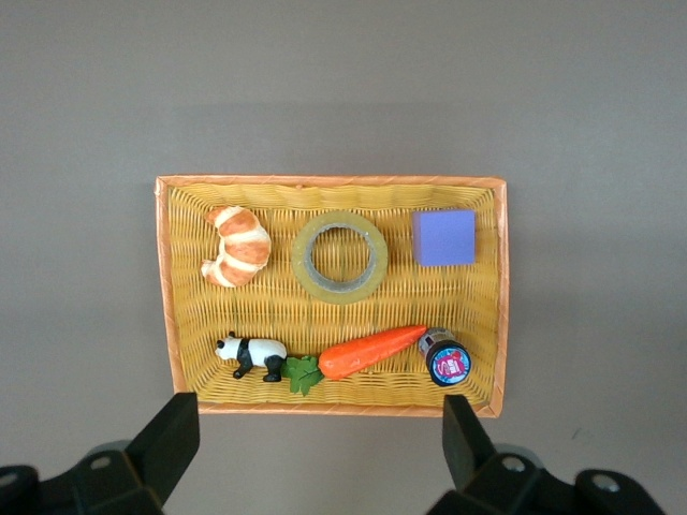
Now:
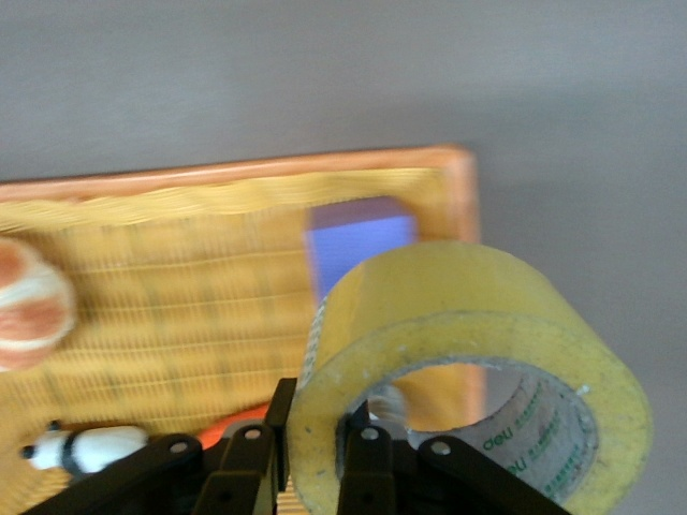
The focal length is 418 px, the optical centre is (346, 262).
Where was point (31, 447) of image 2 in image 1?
[221, 341]
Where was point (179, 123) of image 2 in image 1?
[346, 159]
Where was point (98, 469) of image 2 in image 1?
[261, 361]
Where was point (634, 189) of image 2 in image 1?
[603, 222]
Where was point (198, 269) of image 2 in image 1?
[340, 242]
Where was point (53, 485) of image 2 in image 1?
[222, 374]
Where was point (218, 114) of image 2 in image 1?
[367, 156]
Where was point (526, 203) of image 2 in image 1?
[537, 223]
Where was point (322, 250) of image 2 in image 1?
[425, 225]
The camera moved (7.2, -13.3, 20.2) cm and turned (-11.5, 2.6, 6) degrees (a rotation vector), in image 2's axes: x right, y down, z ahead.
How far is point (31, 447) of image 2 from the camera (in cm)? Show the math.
Match in image 1: (221, 341)
Lens distortion: small
With the camera's turn undone = (221, 341) rotated by (11.5, -2.6, -6) degrees = (207, 270)
Parallax in y = 270 - 447 = -177 px
Pixels from centre = 270 - 262 = 8 px
Depth = (focal length × move down - pixels from centre × move ahead) / parallax = (418 × (-13.3) - 8 × 20.2) / (-177) = (-5559.4 - 161.6) / (-177) = -5721 / (-177) = 32.3 cm
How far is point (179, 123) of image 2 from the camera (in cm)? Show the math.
Match in image 1: (346, 159)
Lens distortion: small
With the camera's turn undone = (346, 159) rotated by (11.5, -2.6, -6) degrees = (310, 66)
Parallax in x = 310 - 179 = 131 px
Pixels from centre = 310 - 346 = -36 px
Depth = (focal length × move right - pixels from centre × move ahead) / parallax = (418 × 7.2 - (-36) × 20.2) / 131 = (3009.6 - (-727.2)) / 131 = 3736.8 / 131 = 28.5 cm
